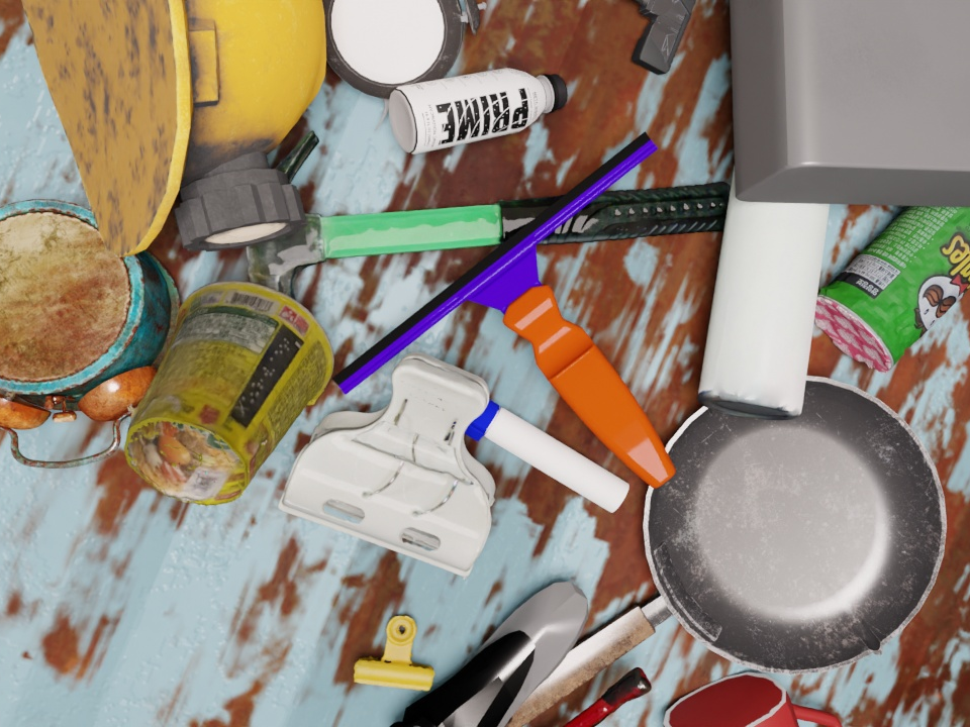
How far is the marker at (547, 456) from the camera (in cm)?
62.6
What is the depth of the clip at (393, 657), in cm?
61.9
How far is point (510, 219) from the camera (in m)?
0.598
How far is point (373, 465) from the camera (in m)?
0.511
